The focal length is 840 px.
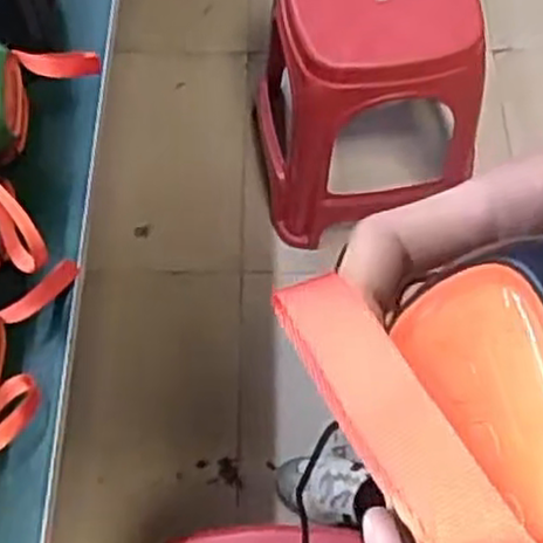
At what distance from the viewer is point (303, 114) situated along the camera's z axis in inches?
52.22

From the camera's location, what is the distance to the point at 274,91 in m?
1.750

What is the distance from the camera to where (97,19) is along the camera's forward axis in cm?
82.6

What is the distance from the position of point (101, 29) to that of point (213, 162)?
0.948 metres

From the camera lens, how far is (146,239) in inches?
64.02

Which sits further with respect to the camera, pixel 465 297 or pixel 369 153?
pixel 369 153

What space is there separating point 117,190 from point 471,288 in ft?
4.858

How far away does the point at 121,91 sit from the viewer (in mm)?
1789

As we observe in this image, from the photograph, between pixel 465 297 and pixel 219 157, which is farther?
pixel 219 157

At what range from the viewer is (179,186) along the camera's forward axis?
1697mm

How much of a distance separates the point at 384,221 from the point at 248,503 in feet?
4.026

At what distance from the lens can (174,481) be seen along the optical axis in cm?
138.2

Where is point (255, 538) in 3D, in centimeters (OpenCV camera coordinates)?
(-1.8, 26.6, 89.8)

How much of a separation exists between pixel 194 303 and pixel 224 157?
37.0 cm

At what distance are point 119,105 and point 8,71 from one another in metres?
1.162

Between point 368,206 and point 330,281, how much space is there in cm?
134.8

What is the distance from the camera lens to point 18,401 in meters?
0.626

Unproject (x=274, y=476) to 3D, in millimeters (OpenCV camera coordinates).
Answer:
(2, 320, 1401)

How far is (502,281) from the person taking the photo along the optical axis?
18.8cm

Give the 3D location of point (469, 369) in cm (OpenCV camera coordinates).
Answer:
(4.2, 2.0, 18.8)
